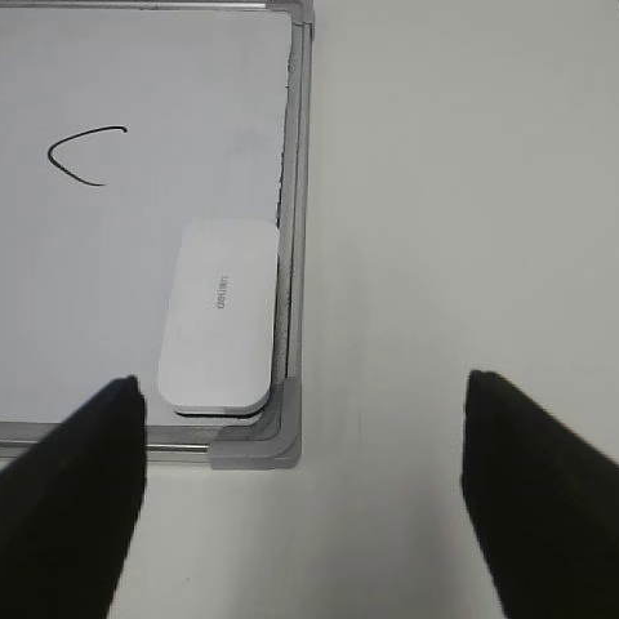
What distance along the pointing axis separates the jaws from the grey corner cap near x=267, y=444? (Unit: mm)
167
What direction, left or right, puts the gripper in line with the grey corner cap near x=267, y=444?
left
